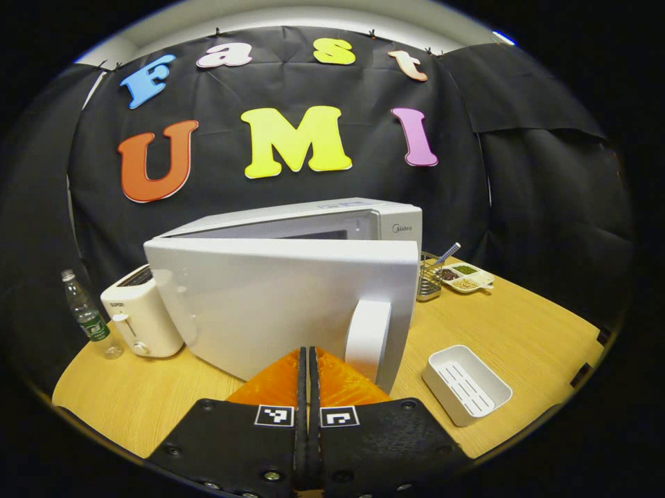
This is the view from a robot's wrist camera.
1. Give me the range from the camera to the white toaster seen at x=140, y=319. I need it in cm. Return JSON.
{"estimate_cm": 23.8}
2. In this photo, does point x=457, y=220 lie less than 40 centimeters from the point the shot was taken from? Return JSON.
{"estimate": false}
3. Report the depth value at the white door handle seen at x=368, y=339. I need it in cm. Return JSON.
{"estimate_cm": 11.4}
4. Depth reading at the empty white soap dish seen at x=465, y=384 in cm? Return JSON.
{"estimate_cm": 20.7}
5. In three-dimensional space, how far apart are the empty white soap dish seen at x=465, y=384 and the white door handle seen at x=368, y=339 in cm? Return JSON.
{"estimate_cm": 24.2}
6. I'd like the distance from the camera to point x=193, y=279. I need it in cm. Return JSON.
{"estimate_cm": 17.9}
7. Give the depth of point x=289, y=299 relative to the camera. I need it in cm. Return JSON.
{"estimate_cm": 14.8}
